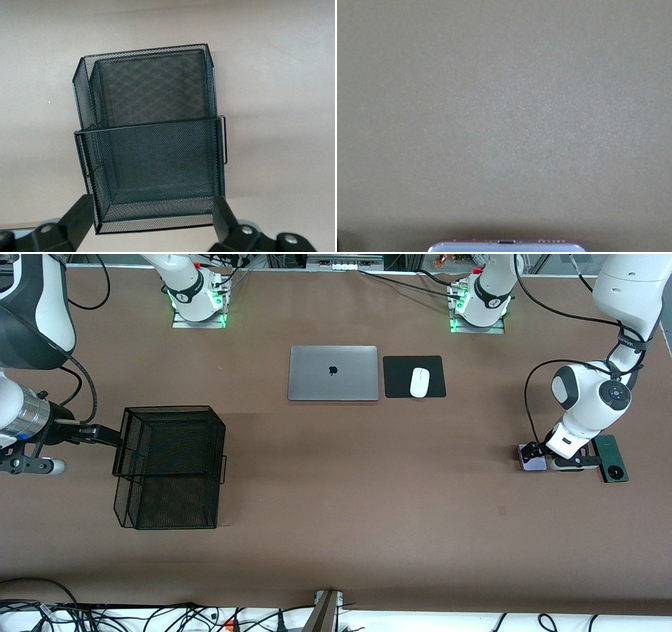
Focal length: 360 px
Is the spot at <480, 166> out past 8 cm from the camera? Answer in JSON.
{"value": true}
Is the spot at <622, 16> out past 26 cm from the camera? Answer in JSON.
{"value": false}
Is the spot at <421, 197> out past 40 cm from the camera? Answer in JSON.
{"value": false}
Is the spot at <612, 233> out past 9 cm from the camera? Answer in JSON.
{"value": true}
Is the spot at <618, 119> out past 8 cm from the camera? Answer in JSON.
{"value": true}
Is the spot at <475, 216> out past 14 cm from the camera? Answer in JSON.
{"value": true}
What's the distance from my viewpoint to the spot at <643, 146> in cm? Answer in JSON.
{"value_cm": 17.8}
